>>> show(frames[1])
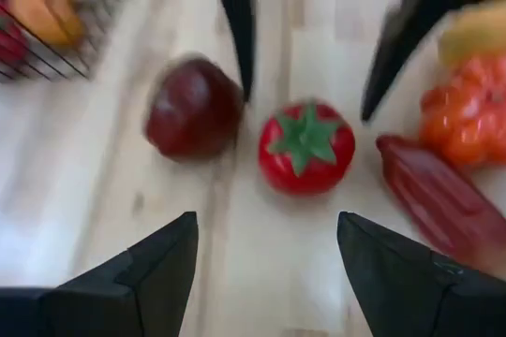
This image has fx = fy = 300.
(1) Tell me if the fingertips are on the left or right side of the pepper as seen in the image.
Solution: Left.
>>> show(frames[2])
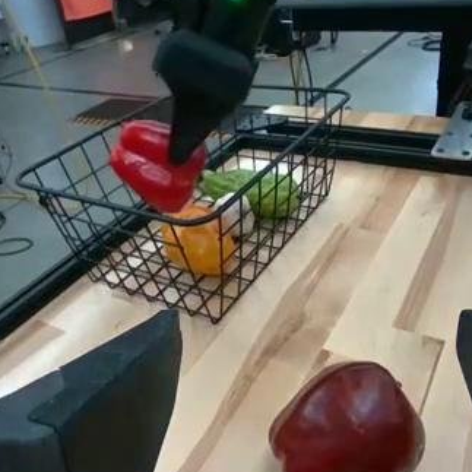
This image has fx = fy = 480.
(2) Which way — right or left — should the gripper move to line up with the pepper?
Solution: Left.
